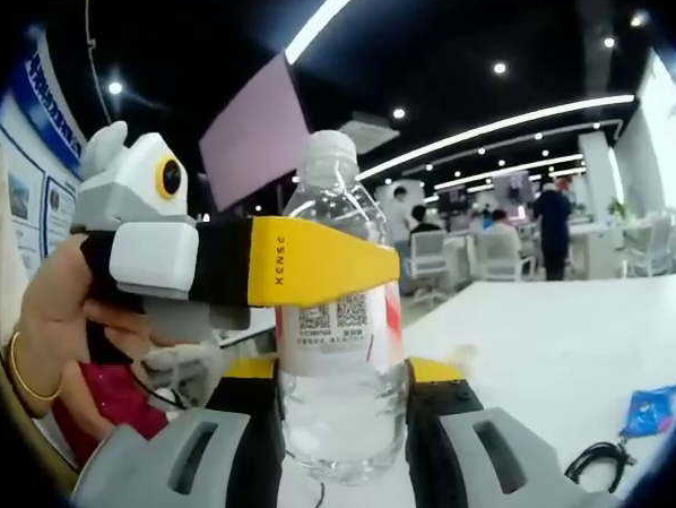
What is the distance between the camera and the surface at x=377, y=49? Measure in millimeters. 1812 millimeters
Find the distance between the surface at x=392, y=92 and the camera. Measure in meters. 2.575 meters
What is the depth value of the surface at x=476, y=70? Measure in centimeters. 199.2 centimeters
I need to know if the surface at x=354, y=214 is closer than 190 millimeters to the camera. yes
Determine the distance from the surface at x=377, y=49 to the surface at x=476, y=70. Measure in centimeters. 137.6 centimeters
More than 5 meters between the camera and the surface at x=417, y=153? no
